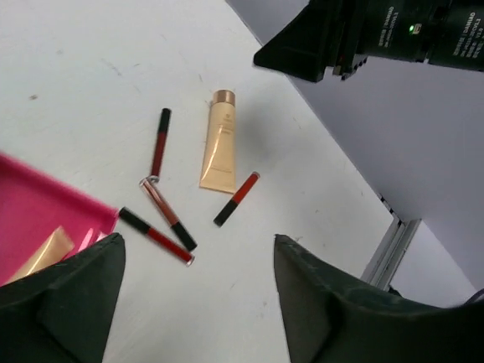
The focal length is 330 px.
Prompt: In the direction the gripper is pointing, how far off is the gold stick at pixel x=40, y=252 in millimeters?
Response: 54

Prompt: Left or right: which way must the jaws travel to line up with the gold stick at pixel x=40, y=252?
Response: left

